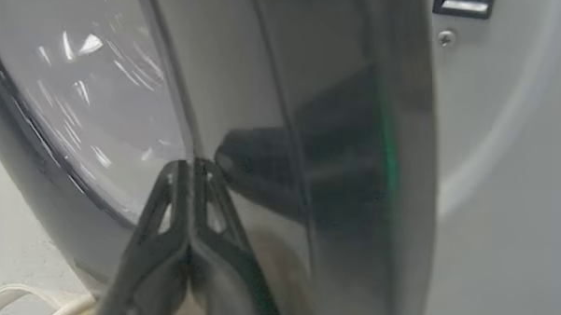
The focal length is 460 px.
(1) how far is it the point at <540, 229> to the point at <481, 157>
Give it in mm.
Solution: The distance is about 41 mm.
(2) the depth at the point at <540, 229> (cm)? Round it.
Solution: 22 cm or so.
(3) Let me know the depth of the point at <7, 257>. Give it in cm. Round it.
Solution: That's 70 cm.
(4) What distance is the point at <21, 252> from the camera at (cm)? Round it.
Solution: It's roughly 71 cm from the lens.
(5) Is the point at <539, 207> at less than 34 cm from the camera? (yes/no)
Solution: Yes
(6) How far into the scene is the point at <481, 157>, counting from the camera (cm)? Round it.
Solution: Its depth is about 22 cm.
